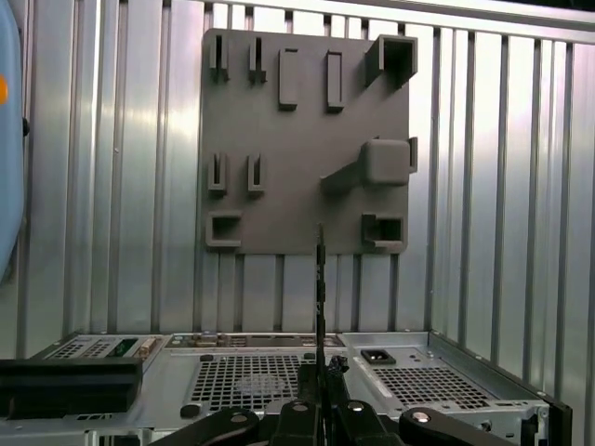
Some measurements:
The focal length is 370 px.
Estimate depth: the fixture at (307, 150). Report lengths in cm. 36.4 centimeters
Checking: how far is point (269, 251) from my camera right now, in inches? 14.2 inches
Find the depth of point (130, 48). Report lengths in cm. 34.6 centimeters
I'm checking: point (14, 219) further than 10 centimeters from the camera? yes
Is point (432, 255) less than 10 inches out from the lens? no
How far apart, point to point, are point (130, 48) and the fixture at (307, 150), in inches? 7.6 inches
